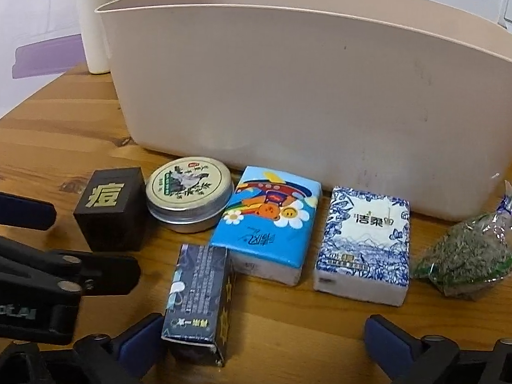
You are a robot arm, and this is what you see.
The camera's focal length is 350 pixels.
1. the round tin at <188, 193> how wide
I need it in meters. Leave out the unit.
0.051
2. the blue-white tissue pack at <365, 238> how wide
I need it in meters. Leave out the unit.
0.046
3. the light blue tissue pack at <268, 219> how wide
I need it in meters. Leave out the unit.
0.046
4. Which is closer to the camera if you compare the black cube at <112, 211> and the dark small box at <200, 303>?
dark small box
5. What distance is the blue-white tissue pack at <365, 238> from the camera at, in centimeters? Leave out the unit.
17.0
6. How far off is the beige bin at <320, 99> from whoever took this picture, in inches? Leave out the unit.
6.4
